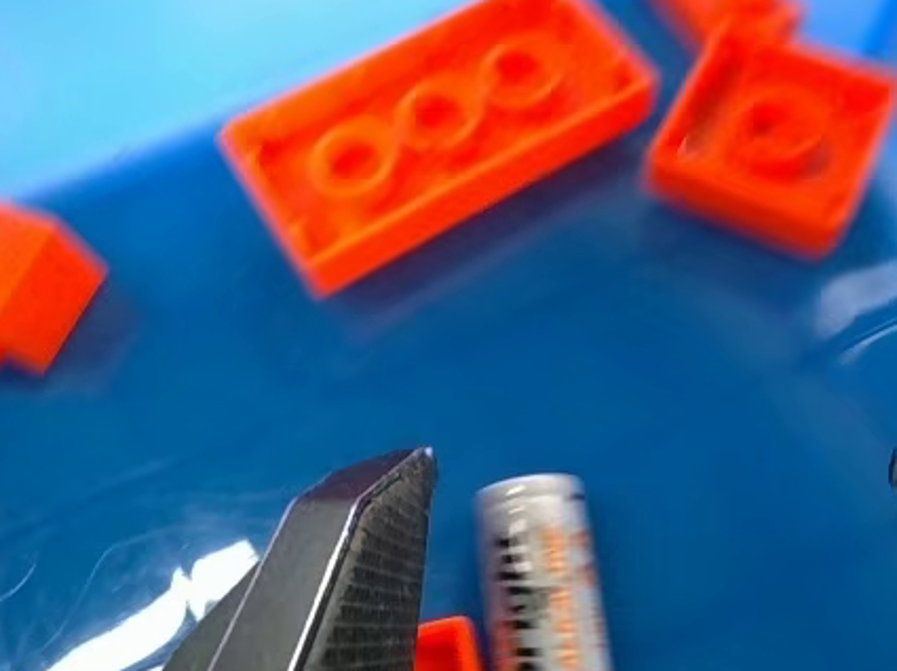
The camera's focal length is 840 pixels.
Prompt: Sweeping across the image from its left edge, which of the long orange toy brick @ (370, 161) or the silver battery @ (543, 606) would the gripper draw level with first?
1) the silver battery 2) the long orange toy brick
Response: 2

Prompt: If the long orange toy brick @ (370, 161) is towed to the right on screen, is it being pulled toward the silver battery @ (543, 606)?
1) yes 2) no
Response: 1

